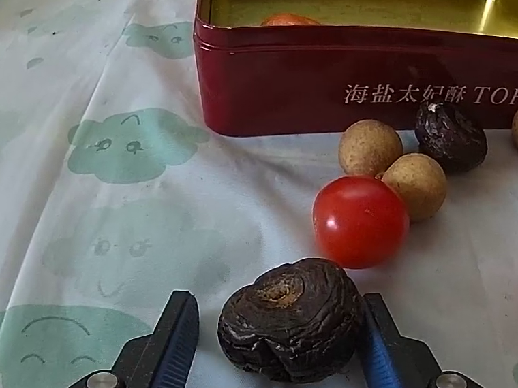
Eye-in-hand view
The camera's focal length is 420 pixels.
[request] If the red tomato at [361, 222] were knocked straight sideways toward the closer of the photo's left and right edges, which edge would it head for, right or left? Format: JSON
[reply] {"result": "right"}
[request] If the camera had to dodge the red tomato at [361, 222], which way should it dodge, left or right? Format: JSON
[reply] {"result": "left"}
